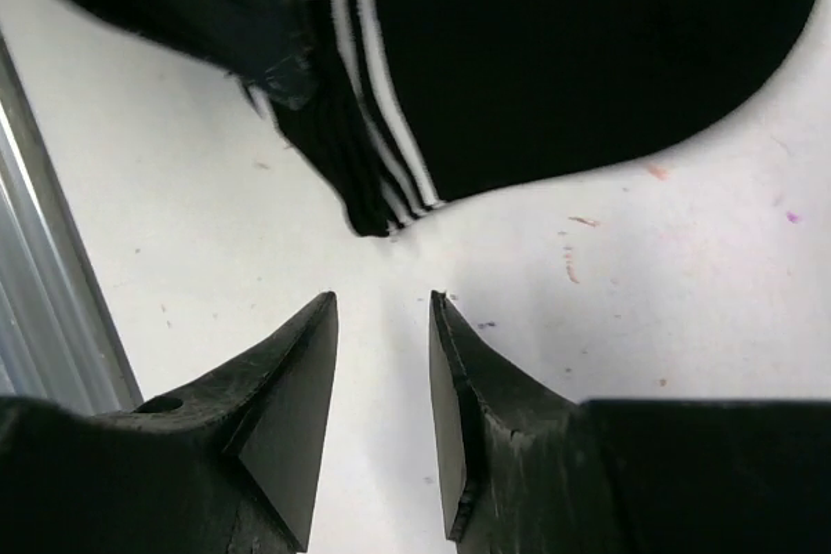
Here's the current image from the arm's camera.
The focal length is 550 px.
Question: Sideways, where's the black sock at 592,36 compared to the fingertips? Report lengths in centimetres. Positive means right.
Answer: 6.4

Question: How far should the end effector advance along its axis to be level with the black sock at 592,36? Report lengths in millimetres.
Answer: 74

